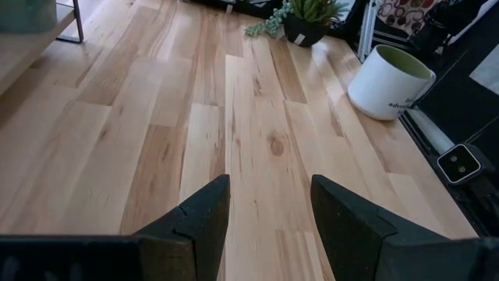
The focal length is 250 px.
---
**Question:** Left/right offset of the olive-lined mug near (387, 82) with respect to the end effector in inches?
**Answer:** Right by 7.7 inches

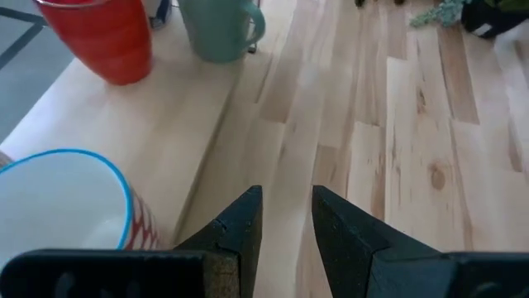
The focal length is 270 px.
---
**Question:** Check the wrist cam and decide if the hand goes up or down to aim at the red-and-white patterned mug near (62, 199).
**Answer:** Down

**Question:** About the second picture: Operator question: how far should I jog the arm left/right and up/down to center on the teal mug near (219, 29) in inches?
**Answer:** Left by 2.4 inches, then up by 3.2 inches

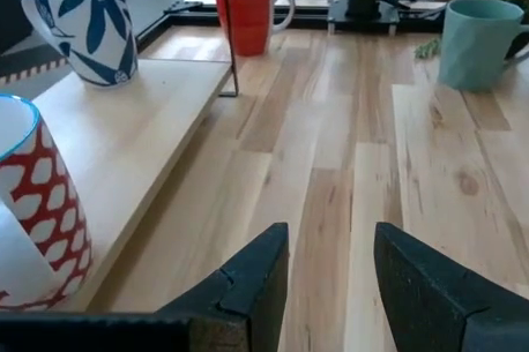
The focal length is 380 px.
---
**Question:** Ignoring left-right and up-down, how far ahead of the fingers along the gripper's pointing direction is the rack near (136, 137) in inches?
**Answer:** 9.6 inches

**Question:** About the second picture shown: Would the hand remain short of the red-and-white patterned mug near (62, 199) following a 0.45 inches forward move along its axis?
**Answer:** Yes

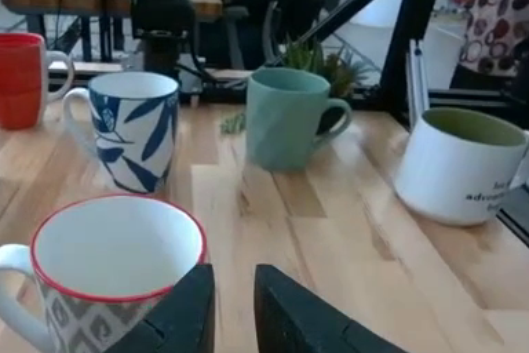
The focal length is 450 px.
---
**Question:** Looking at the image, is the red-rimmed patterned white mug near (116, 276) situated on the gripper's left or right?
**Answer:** Left

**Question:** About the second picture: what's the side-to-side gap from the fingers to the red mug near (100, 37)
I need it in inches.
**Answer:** Left by 6.5 inches

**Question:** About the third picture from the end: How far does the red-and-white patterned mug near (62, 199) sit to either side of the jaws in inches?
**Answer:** Left by 4.7 inches

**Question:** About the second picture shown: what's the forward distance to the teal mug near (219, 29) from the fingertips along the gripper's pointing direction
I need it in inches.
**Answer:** 8.6 inches

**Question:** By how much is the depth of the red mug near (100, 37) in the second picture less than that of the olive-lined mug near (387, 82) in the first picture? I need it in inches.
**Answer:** 5.1 inches

